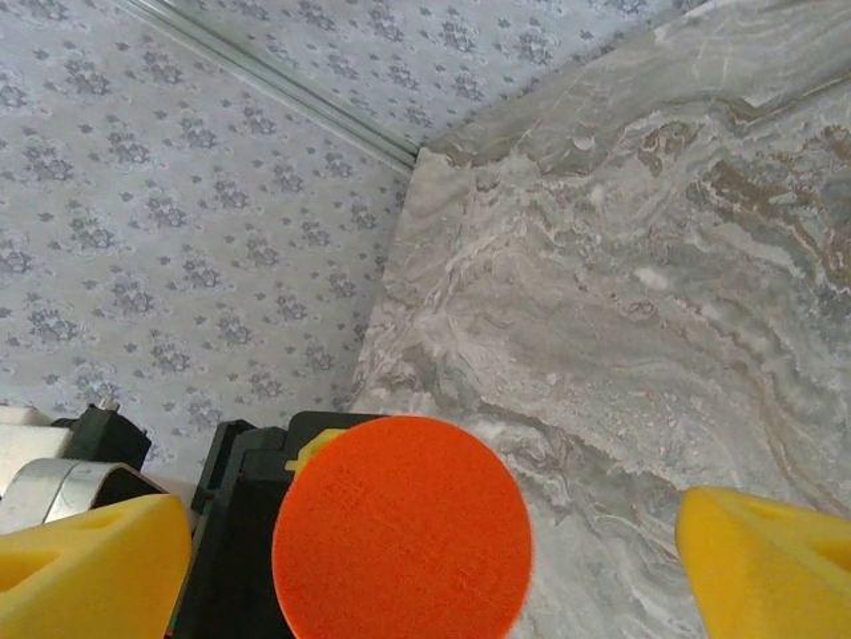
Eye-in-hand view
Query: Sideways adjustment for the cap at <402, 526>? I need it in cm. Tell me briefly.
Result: It's 0.5cm to the left.
